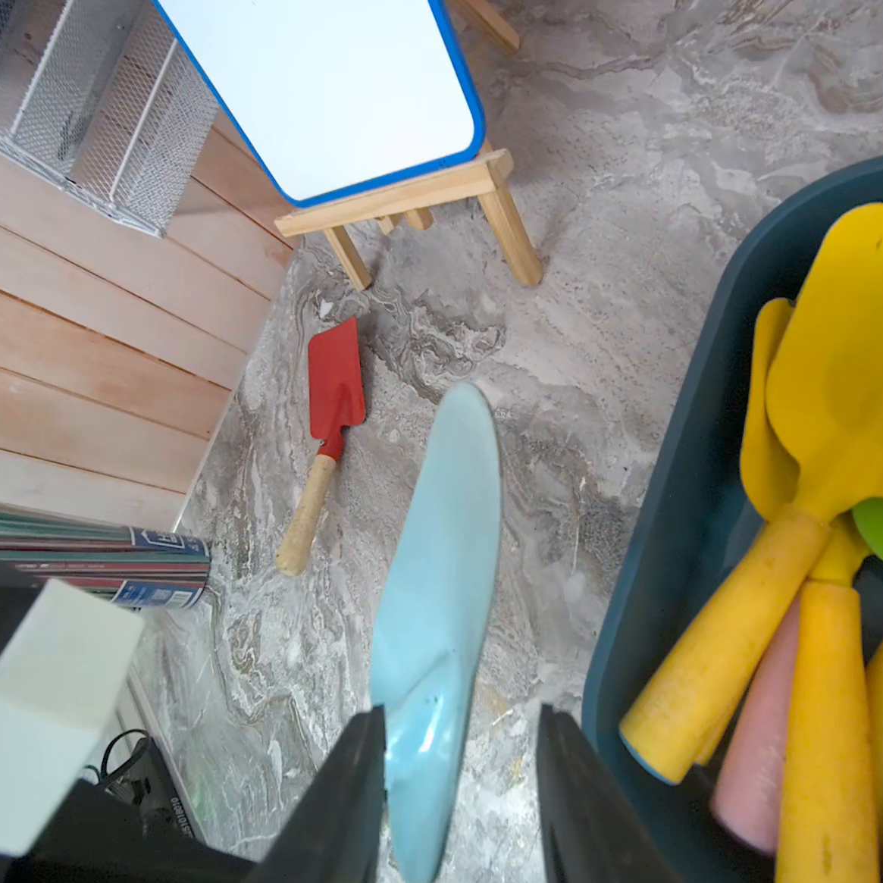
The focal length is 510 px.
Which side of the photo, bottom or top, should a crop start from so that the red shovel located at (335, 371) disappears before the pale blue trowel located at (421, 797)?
Top
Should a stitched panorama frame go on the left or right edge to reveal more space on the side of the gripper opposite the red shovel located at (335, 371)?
Right
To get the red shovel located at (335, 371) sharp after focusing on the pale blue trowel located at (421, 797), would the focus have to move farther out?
Yes
